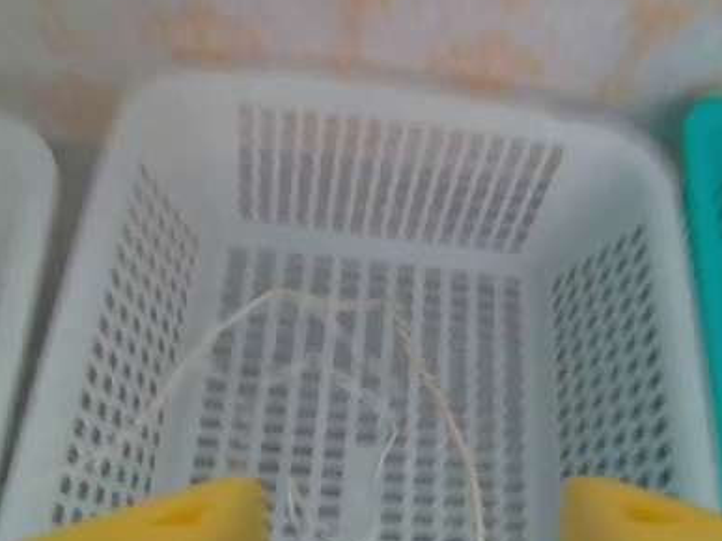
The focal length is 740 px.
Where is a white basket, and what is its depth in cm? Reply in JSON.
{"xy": [525, 230], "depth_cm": 41.5}
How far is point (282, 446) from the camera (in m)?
0.369
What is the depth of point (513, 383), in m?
0.403
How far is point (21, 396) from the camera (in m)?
0.274
